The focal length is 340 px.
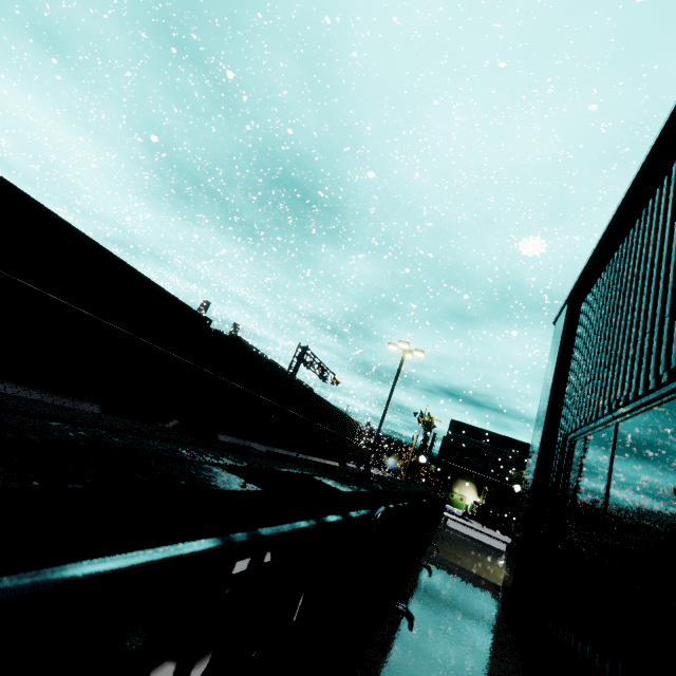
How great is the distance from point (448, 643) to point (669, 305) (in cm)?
337

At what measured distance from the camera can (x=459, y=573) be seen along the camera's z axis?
5461mm

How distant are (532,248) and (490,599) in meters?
4.86

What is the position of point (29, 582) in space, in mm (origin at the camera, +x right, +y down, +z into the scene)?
(-241, 191, 264)

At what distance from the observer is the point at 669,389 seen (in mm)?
2592

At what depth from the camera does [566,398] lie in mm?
5441

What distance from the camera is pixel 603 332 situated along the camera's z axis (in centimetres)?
441

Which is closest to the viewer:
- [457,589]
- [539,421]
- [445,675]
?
[445,675]

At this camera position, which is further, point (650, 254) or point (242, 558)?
point (650, 254)

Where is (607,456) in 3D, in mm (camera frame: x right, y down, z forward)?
(2891, 1273, 3621)

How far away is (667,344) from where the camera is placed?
2695 millimetres

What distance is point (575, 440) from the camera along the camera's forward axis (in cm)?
485

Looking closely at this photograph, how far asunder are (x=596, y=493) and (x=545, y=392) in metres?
2.72

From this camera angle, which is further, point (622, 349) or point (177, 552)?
point (622, 349)

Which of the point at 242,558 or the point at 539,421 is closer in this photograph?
the point at 242,558

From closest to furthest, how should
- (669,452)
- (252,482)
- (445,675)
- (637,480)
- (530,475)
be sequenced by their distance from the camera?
(252,482) → (445,675) → (669,452) → (637,480) → (530,475)

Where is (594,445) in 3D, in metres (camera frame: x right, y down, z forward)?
(3.11, 1.30, 4.11)

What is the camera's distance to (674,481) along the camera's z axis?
7.84 feet

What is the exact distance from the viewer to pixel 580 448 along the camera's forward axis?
459cm

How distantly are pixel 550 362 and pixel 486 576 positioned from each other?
159 inches

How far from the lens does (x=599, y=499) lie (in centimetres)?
356

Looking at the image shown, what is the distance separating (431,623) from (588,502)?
2.25m

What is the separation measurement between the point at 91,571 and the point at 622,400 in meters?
4.22
